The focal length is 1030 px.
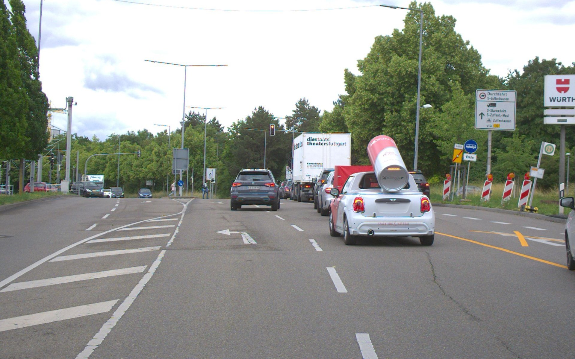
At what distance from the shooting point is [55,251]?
56.5 ft

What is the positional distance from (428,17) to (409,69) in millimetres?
5040

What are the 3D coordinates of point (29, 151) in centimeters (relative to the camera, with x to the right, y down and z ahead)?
(-1335, -128, 5348)

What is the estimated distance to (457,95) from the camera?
61.9 meters

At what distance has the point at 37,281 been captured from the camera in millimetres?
12739

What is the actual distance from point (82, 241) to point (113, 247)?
1354 mm

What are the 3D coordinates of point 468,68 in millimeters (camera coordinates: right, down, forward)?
(11330, -6570, 63479)

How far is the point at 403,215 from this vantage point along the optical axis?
1915 centimetres

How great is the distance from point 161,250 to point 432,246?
517cm

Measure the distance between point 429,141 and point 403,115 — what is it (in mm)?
2240

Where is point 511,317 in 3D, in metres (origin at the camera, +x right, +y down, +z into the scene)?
(2.27, 1.42, 10.31)

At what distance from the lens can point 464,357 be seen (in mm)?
8146

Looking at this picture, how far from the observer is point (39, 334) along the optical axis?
8876 mm

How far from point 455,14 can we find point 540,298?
54.5m

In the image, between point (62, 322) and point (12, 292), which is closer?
point (62, 322)

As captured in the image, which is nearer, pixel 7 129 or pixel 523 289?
pixel 523 289

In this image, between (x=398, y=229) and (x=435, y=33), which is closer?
(x=398, y=229)

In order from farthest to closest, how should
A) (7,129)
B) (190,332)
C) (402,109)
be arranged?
(402,109)
(7,129)
(190,332)

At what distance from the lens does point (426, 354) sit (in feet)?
27.0

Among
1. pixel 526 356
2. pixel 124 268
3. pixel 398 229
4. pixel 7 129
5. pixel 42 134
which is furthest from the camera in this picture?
pixel 42 134

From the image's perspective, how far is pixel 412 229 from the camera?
19073 millimetres

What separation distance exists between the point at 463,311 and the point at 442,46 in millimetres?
53705

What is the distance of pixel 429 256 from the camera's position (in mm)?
17199
